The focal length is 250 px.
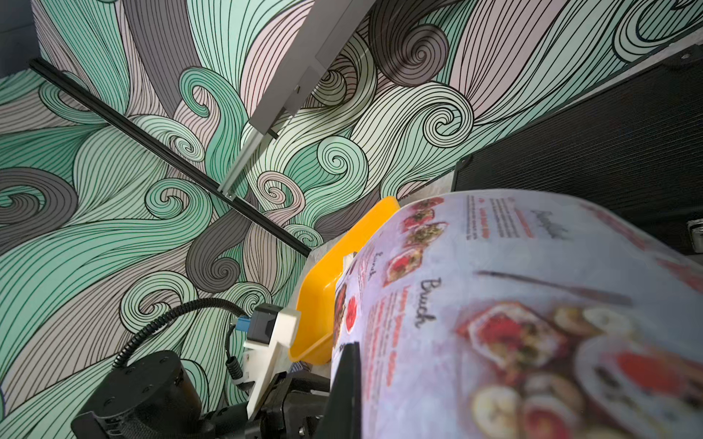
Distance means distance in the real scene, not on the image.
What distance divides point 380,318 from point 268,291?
35.77 inches

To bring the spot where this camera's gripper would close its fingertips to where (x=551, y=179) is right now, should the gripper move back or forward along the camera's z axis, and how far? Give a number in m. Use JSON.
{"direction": "forward", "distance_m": 0.205}

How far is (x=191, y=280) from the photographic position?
0.745 metres

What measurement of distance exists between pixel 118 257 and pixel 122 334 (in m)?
0.185

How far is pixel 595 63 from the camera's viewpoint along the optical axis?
0.417m

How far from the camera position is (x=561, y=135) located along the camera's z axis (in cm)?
32.7

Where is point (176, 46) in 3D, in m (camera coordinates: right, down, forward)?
(-0.429, -0.377, 0.581)

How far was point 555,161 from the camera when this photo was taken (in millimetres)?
311

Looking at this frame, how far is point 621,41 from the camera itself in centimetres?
39.1

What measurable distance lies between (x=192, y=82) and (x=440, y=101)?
2.040ft

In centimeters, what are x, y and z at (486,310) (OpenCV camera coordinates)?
(3.4, 2.3, 6.5)

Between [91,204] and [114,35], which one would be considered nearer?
[114,35]

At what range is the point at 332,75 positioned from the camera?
541mm

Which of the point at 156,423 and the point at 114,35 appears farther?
the point at 114,35

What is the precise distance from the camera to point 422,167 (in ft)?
2.093

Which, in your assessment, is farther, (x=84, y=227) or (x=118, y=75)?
(x=118, y=75)

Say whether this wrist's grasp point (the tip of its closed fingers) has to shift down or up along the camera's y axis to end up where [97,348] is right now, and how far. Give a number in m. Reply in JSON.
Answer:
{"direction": "down", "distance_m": 0.234}

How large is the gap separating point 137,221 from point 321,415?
30.56 inches

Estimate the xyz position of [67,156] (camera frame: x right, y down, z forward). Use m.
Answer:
(-0.766, -0.148, 0.649)

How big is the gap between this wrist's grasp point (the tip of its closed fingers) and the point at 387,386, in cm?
3.6

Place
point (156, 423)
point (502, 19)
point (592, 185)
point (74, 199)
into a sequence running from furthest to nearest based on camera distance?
point (74, 199)
point (502, 19)
point (592, 185)
point (156, 423)

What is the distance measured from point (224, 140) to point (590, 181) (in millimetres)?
828

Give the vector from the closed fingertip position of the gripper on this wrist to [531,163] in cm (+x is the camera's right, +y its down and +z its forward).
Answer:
(23.5, -11.9, 24.1)

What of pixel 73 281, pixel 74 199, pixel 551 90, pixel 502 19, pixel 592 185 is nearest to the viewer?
pixel 592 185

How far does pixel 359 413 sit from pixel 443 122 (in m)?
0.580

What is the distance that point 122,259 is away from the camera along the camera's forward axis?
25.76 inches

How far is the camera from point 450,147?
587mm
